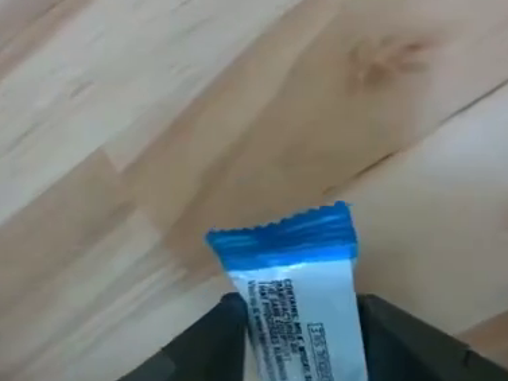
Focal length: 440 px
Prompt: Checking: how far is the blue-and-white packet @ (x=302, y=333) from my camera right now? Report lengths in cm. Digits only.
Response: 9.4

